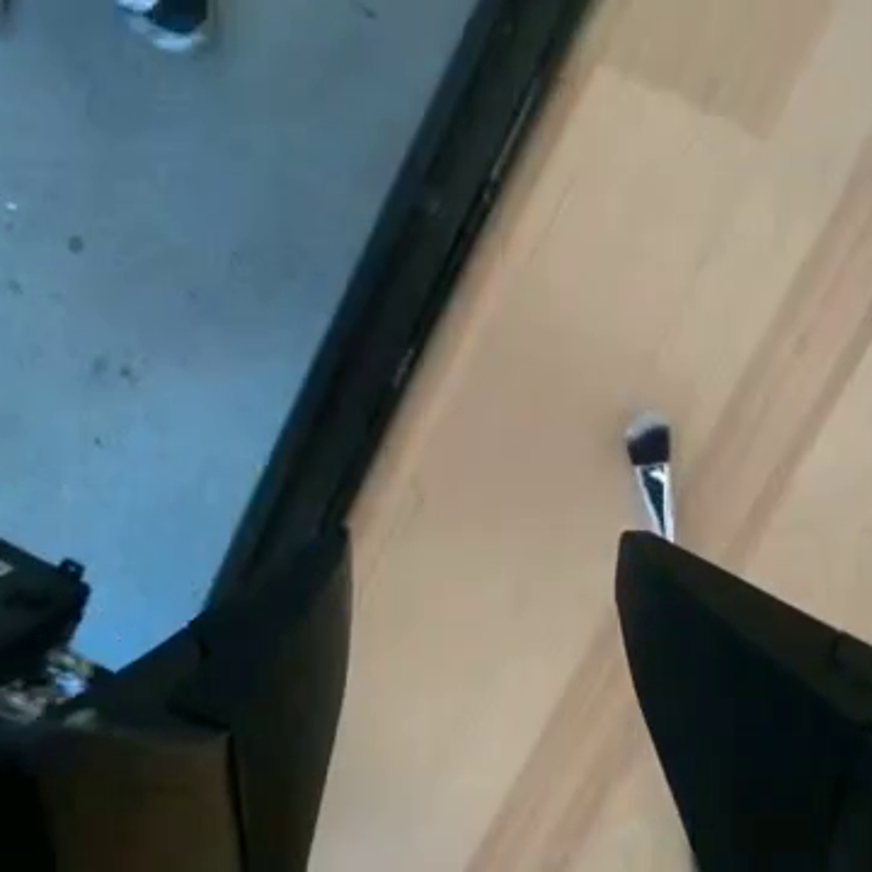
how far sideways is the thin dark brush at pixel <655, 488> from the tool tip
right: 5.0 cm
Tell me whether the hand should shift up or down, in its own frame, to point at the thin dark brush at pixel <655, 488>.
down
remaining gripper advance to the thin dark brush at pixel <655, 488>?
9.0 cm
